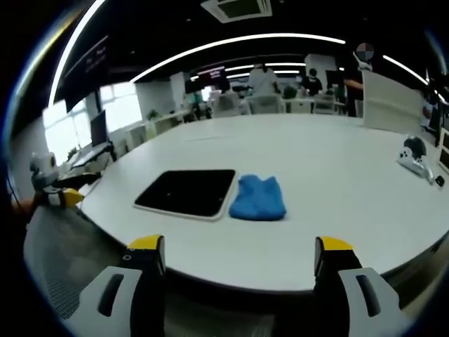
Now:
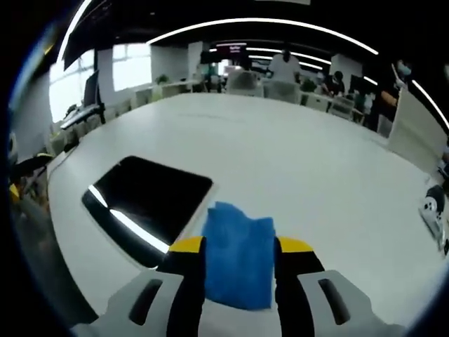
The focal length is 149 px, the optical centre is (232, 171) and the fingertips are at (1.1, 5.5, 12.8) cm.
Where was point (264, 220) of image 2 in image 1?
[270, 179]
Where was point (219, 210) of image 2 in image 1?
[243, 179]
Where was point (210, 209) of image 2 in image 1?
[239, 180]
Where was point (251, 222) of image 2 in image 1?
[263, 181]
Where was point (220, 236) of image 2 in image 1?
[248, 189]
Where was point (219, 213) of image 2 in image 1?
[244, 180]
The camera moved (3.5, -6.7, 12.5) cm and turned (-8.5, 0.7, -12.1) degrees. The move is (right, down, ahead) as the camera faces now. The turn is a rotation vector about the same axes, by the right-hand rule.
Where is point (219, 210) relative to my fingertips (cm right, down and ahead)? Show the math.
In image 1: (243, 179)
Lens distortion: small
Without the rotation = (243, 179) rotated by (8.5, -0.7, 12.1) degrees = (242, 159)
Disparity in y = 159 - 210 = -51 px
Pixels from centre = 159 - 171 = -12 px
Depth = (focal length × move down - pixels from centre × move ahead) / disparity = (149 × (-6.7) - (-12) × 12.5) / (-51) = (-998.3 - (-150)) / (-51) = -848.3 / (-51) = 16.6 cm
Right of the camera = (x - centre x) × depth / focal length = (219 - 232) × 16.6 / 149 = -1.4 cm
Down from the camera = (y - centre y) × depth / focal length = (210 - 171) × 16.6 / 149 = 4.3 cm
From the fingertips = (right, down, depth) - fingertips = (-1.4, 4.3, 16.6) - (1.1, 5.5, 12.8) = (-2.5, -1.2, 3.8) cm
Would the fingertips close on that exact spot? no
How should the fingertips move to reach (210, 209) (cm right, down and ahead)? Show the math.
In image 1: (239, 180)
Lens distortion: small
Without the rotation = (239, 180) rotated by (8.5, -0.7, 12.1) degrees = (237, 159)
Disparity in y = 159 - 209 = -50 px
Pixels from centre = 159 - 171 = -12 px
Depth = (focal length × move down - pixels from centre × move ahead) / disparity = (149 × (-6.7) - (-12) × 12.5) / (-50) = (-998.3 - (-150)) / (-50) = -848.3 / (-50) = 17.0 cm
Right of the camera ≈ -2.6 cm
Down from the camera ≈ 4.5 cm
From the fingertips = (right, down, depth) - fingertips = (-2.6, 4.5, 17.0) - (1.1, 5.5, 12.8) = (-3.7, -1.0, 4.2) cm
Would the fingertips close on that exact spot? no
